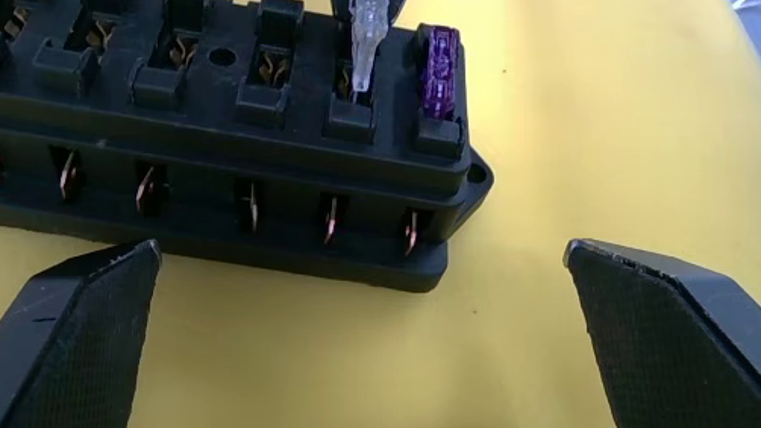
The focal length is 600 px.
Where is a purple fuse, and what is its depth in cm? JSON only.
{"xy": [444, 38], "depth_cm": 10.5}
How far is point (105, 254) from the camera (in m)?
0.09
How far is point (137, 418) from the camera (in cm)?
9.4
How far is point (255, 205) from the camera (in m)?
0.10
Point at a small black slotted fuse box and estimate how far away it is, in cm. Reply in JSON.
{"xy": [114, 108], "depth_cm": 9.5}
